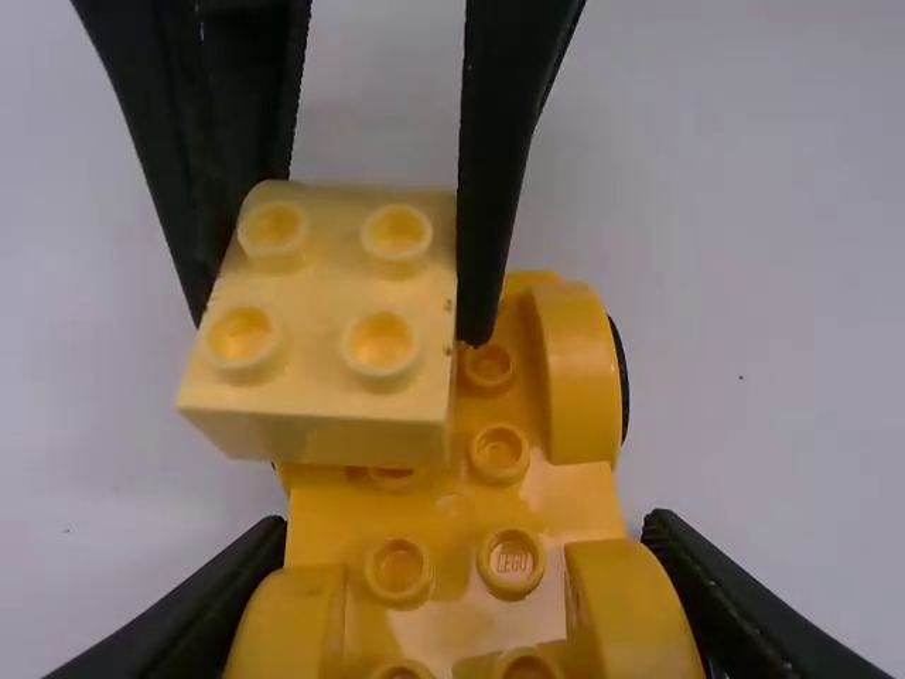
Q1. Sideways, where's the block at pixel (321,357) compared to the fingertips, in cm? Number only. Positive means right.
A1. -1.8

